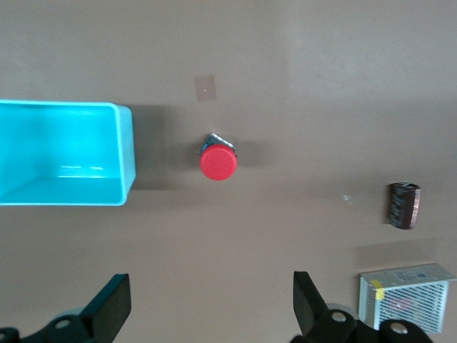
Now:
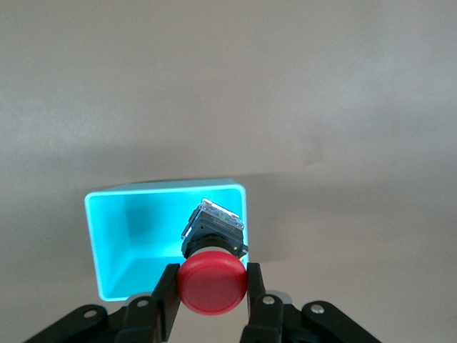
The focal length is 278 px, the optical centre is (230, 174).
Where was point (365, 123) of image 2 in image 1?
[255, 64]
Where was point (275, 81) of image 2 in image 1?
[169, 14]
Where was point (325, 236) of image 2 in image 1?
hidden
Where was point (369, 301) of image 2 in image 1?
[256, 232]
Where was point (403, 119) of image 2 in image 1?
[292, 64]
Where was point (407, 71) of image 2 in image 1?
[296, 16]
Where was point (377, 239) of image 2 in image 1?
[265, 176]
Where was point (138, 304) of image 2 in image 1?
on the gripper
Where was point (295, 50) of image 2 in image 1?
out of view
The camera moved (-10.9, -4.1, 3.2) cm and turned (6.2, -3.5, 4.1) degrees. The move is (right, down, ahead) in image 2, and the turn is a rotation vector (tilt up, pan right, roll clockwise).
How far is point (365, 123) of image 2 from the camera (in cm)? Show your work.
In image 1: (255, 64)
Lens distortion: small
Without the rotation = (255, 64) rotated by (-6.2, 3.5, -4.1) degrees = (264, 95)
Disparity in x = 264 − 365 = -101 px
Pixels from centre = 264 − 230 = 34 px
Depth = (focal length × move right − pixels from centre × move ahead) ÷ disparity = (278 × (-10.9) − 34 × 3.2) ÷ (-101) = (-3030.2 − 108.8) ÷ (-101) = -3139 ÷ (-101) = 31.1 cm
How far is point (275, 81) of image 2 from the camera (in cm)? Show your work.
In image 1: (169, 14)
Lens distortion: small
Without the rotation = (169, 14) rotated by (-6.2, 3.5, -4.1) degrees = (180, 57)
Disparity in x = 180 − 275 = -95 px
Pixels from centre = 180 − 230 = -50 px
Depth = (focal length × move right − pixels from centre × move ahead) ÷ disparity = (278 × (-10.9) − (-50) × 3.2) ÷ (-95) = (-3030.2 − (-160)) ÷ (-95) = -2870.2 ÷ (-95) = 30.2 cm
